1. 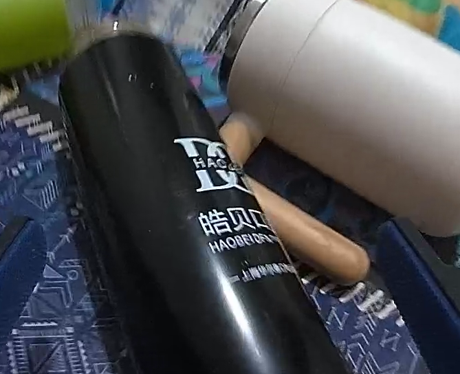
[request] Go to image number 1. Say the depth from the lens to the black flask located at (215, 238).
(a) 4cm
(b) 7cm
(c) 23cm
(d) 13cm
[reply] (d)
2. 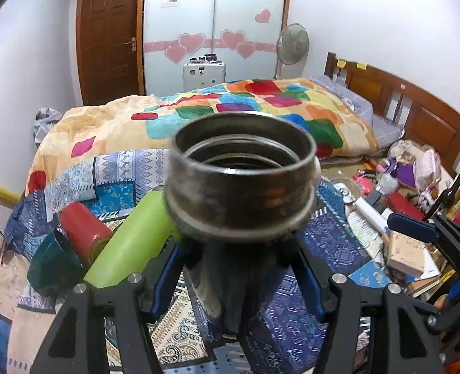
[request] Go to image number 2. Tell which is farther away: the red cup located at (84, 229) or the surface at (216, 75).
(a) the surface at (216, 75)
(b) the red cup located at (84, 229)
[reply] (a)
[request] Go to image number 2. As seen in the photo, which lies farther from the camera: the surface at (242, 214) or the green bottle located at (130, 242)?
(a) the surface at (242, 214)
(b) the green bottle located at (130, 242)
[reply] (b)
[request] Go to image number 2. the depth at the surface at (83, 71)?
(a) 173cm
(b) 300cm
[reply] (a)
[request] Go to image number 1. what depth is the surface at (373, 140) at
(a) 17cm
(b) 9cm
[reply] (a)
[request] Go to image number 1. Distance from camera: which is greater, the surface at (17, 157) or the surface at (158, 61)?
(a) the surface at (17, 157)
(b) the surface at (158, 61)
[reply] (a)
